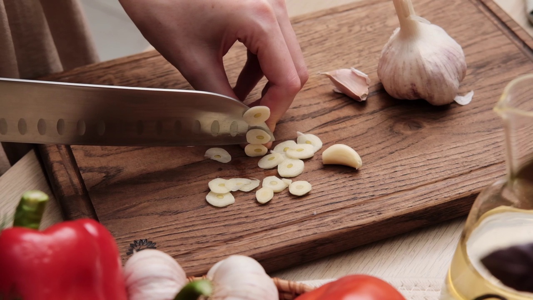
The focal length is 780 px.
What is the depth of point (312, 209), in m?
0.652
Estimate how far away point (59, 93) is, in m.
0.635
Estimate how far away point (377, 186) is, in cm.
66.7
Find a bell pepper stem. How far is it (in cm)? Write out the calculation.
Pixel: (30, 209)
Edge pixels: (21, 226), (40, 191)
Apparent size = sqrt((40 - 21)**2 + (226 - 191)**2) = 40 px
Real size ~ 2.3 cm
Distance = focal length * real size / apparent size = 780 * 2.3 / 40 = 44.8 cm
